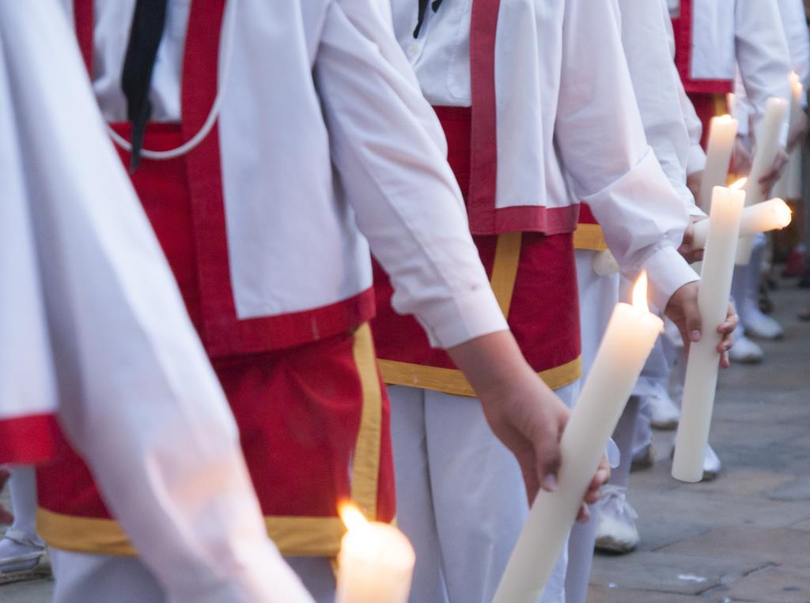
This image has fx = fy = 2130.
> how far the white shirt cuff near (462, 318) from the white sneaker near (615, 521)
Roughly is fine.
About 162 centimetres
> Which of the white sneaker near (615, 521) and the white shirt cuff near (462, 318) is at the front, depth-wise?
The white shirt cuff
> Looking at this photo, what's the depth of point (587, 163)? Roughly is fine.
About 264 centimetres
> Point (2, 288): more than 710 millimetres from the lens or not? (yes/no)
Yes
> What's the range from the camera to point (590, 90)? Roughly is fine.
About 263 centimetres
